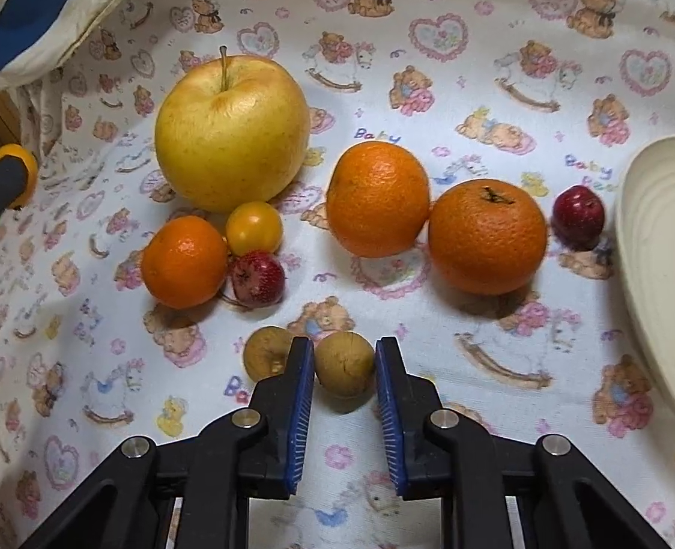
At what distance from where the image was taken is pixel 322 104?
243 millimetres

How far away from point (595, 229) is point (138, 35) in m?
0.367

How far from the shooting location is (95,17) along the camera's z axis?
7.05 inches

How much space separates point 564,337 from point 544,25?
0.166m

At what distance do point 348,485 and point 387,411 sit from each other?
0.166 feet

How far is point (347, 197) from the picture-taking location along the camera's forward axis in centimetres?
14.2

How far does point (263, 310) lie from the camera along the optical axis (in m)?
0.169

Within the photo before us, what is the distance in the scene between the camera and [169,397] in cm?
15.5

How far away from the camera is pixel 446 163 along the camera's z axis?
19.4 cm

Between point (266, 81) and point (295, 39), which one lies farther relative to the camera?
point (295, 39)

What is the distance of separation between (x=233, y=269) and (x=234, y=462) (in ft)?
0.348

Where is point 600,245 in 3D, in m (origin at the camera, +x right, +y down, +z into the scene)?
(0.126, -0.012, 0.144)

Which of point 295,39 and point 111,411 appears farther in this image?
point 295,39

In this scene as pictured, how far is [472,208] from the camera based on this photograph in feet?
0.420

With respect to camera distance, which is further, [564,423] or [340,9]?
[340,9]

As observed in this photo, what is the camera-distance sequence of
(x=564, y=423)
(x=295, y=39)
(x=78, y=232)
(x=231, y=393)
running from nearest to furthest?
(x=564, y=423), (x=231, y=393), (x=295, y=39), (x=78, y=232)

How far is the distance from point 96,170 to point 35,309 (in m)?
0.152

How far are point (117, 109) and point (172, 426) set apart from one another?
0.342 metres

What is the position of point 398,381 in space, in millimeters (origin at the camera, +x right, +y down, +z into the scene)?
(17, 29, 97)

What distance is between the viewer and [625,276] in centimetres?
10.7

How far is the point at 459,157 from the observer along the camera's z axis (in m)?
0.195

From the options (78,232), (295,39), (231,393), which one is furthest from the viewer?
(78,232)

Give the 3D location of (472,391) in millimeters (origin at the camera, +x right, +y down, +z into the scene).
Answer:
(51, 45, 128)
